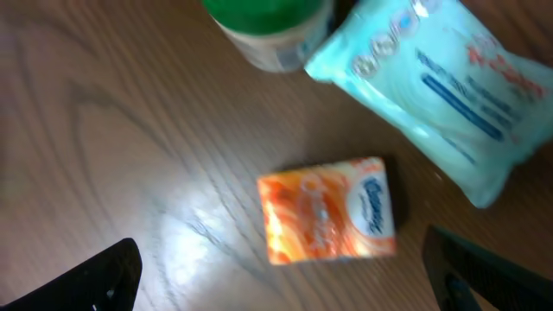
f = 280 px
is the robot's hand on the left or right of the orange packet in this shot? left
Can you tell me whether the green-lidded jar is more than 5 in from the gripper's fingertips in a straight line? no
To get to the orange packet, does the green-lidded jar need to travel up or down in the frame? down
